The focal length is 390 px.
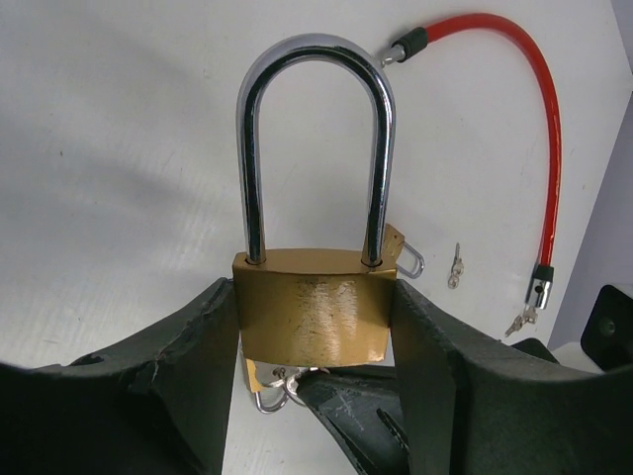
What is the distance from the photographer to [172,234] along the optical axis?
0.21 metres

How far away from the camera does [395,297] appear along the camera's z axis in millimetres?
133

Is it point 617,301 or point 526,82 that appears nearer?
point 617,301

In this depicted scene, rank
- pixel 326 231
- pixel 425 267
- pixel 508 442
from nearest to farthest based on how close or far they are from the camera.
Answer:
pixel 508 442 < pixel 326 231 < pixel 425 267

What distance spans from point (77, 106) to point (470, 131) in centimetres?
33.1

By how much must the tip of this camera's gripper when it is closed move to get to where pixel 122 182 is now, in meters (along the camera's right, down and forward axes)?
(-0.098, -0.048, 0.045)

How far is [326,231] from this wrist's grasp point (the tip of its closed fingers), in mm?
139

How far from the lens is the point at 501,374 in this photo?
0.06 meters

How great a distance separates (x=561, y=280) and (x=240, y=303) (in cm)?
64.8

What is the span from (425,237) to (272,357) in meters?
0.25

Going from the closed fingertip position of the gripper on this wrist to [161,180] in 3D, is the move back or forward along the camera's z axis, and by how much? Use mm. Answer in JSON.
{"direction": "forward", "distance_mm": 57}

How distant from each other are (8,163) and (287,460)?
276mm

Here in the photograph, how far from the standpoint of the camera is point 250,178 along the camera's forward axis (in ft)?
0.39

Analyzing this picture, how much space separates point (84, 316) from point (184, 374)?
0.476 ft

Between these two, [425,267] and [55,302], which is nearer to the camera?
[55,302]

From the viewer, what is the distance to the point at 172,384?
0.07m

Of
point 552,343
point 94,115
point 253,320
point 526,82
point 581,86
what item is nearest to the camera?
point 253,320

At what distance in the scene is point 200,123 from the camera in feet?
0.70

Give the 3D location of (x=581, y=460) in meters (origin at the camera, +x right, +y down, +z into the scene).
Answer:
(0.030, 0.025, 0.043)

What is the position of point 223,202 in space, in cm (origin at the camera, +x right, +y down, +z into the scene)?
(-5.6, -2.3, 23.0)

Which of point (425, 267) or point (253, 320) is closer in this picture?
point (253, 320)

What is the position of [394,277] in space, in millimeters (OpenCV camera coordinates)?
(27, 13, 135)

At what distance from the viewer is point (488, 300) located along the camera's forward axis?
47.3 cm

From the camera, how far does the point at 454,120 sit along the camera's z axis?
35.7 cm

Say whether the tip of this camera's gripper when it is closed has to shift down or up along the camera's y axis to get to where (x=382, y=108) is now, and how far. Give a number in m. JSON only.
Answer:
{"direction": "up", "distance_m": 0.055}

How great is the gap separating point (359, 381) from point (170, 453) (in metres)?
0.10

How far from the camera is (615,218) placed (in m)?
0.66
